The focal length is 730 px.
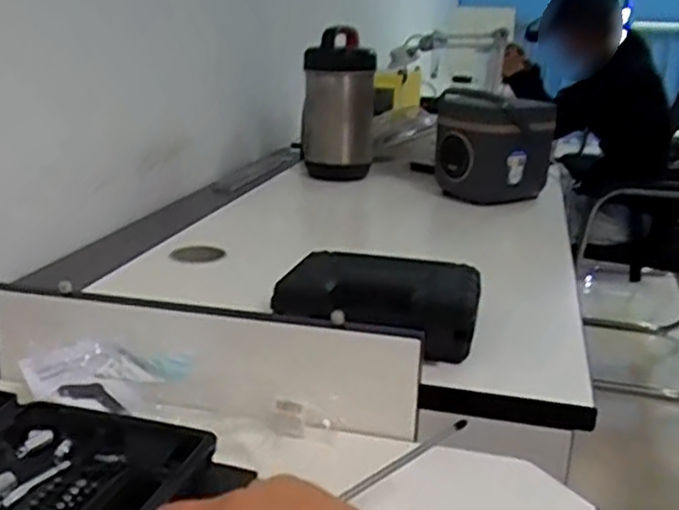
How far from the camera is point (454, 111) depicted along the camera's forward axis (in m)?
1.315

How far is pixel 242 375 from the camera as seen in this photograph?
0.617 meters

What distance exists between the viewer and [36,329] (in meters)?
0.658

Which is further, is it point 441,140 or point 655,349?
point 655,349

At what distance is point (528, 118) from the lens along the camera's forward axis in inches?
51.90

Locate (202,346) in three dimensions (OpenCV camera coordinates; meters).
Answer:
(-0.115, 0.077, 0.619)

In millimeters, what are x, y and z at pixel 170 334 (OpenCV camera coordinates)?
(-143, 67, 624)

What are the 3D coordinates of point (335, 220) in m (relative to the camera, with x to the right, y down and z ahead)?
(-0.009, -0.072, 1.541)

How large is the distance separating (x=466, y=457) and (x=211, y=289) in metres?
1.307

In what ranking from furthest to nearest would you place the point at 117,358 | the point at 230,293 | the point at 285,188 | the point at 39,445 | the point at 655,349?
the point at 655,349 > the point at 230,293 > the point at 285,188 > the point at 117,358 > the point at 39,445

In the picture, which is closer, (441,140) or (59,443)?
(59,443)

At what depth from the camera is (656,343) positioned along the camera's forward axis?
2674 mm

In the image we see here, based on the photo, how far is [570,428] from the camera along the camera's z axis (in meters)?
0.665

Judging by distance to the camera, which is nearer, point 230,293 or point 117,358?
point 117,358

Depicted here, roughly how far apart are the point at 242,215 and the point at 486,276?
59.4cm

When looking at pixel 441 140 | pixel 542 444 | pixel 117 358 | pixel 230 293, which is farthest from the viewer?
pixel 230 293

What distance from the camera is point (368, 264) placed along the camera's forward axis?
832 mm

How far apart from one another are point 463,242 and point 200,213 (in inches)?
20.43

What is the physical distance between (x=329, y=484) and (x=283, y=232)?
1.078 m

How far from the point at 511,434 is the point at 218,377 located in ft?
0.904

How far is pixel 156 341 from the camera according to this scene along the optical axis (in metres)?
0.630

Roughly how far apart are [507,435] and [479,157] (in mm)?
745

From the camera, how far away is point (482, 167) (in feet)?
4.413
